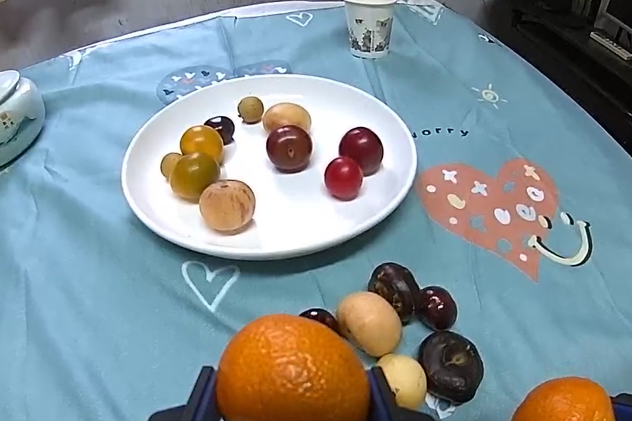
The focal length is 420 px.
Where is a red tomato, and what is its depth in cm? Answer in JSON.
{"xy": [344, 175], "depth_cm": 31.8}
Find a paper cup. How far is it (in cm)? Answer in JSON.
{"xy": [370, 13], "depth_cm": 44.6}
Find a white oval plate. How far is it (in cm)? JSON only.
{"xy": [295, 220], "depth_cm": 32.6}
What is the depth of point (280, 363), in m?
0.101
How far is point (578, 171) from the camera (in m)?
0.360
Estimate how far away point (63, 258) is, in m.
0.315
